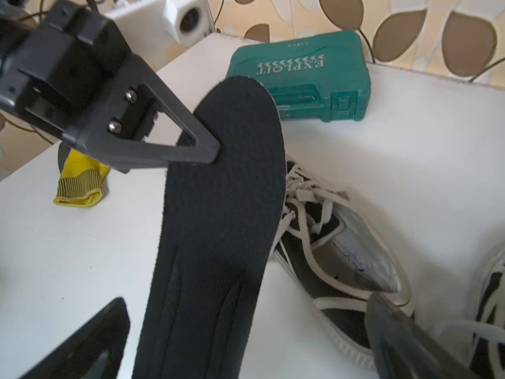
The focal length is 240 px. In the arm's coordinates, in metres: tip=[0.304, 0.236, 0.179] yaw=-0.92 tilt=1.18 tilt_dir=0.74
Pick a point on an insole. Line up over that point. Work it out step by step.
Insole: pixel (216, 225)
Spot straight below the gripper: (279, 362)
Gap right in the image ≈ -0.021 m
Gap up in the image ≈ 0.052 m
Image right, in the arm's axes = (cos(yaw), sin(yaw)) = (cos(-0.92), sin(-0.92)) = (0.606, -0.796)
Image up, in the arm's axes = (-sin(yaw), cos(yaw)) = (0.796, 0.606)
Move = gap right × image right + gap up × image up = -0.021 × (0.606, -0.796) + 0.052 × (0.796, 0.606) = (0.029, 0.048) m
New position = tip + move = (0.304, 0.236) + (0.029, 0.048) = (0.333, 0.284) m
Length of the move = √(0.029² + 0.048²) = 0.056 m
Lined up before the move (within 0.02 m)? 0.056 ≥ 0.02, so no
